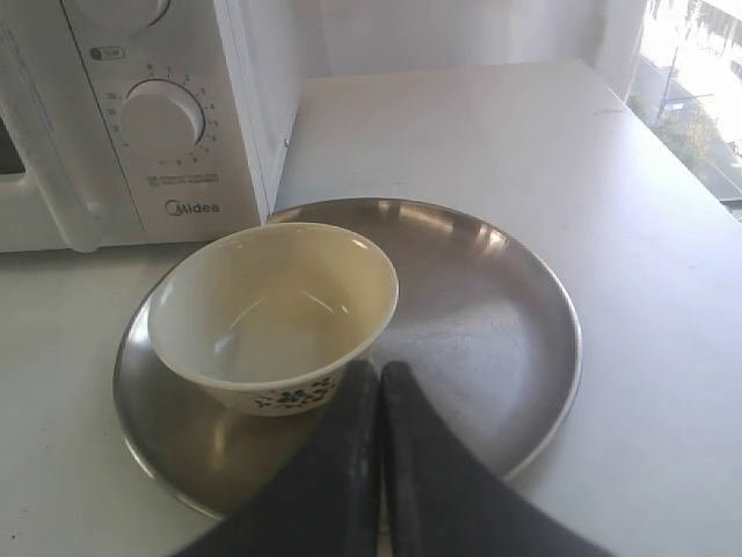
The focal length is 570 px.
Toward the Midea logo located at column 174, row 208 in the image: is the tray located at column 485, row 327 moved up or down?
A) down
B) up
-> B
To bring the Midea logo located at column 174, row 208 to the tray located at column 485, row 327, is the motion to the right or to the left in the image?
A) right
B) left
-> A
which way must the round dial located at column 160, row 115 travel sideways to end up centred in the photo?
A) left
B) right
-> B
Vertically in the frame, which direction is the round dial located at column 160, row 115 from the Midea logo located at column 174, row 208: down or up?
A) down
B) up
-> B
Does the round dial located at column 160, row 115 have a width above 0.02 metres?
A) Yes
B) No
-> A
